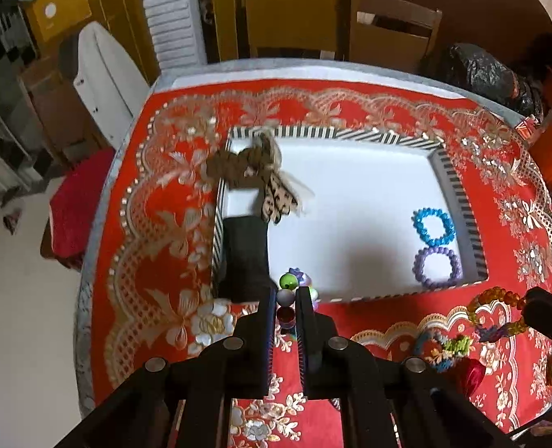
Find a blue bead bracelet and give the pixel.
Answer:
[434, 226]

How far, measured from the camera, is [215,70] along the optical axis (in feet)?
1.552

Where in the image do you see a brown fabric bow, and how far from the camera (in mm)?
(264, 172), 297 mm

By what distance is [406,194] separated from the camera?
1.055 feet

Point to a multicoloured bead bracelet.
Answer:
[288,287]

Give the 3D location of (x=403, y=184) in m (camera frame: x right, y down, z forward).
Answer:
(0.183, -0.059, 0.329)

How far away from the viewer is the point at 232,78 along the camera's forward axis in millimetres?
453

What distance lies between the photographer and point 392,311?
0.830ft

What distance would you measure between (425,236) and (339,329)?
164 mm

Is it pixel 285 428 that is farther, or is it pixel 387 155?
pixel 387 155

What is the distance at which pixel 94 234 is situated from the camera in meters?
0.294

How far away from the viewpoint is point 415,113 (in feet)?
1.369

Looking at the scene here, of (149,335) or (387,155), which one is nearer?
(149,335)

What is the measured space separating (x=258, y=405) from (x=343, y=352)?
7.99 inches

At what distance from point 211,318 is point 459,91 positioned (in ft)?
2.605

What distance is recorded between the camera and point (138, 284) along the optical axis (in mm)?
265

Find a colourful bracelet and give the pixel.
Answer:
(444,348)

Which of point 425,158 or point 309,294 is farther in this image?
point 425,158

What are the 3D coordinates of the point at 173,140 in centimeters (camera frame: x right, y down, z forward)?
(-16.8, -13.6, 36.9)

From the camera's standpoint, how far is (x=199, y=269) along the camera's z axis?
10.84 inches

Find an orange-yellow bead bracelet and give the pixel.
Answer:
(495, 311)

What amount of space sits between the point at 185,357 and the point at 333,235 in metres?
0.219
